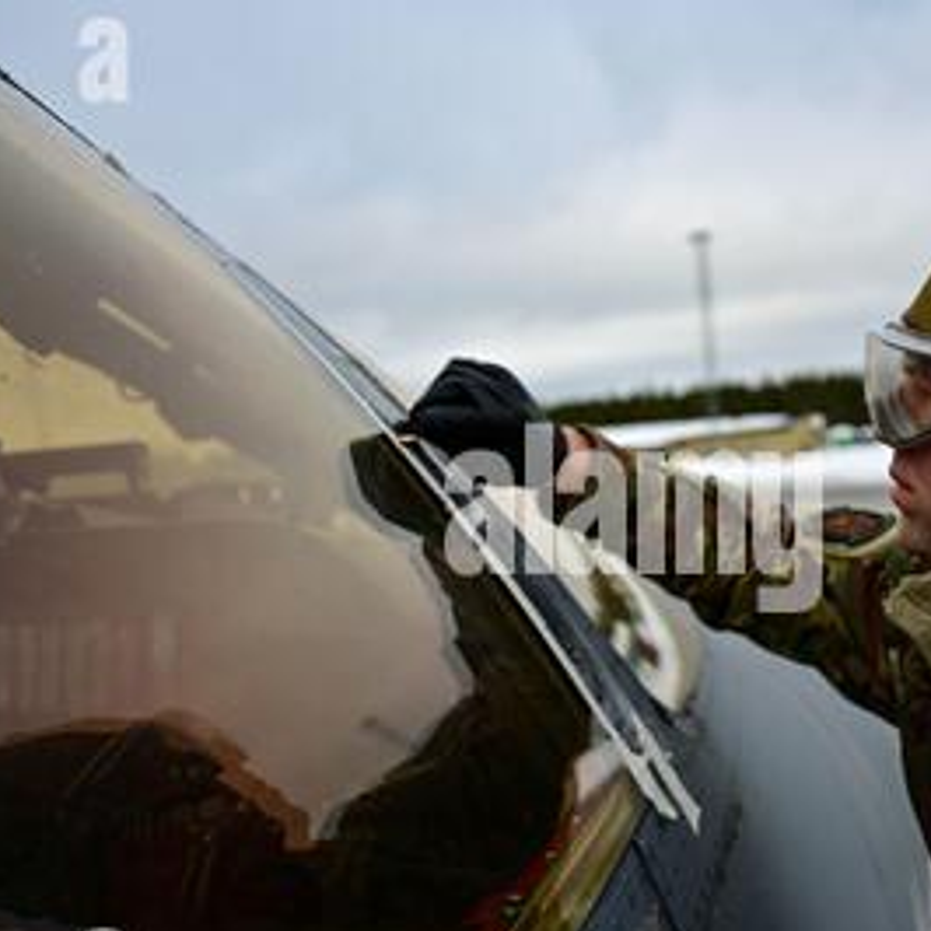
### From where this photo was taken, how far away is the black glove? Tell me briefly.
The range from the camera to the black glove is 43.8 inches.

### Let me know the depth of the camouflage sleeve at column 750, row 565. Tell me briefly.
From the lens, the camouflage sleeve at column 750, row 565 is about 49.3 inches away.

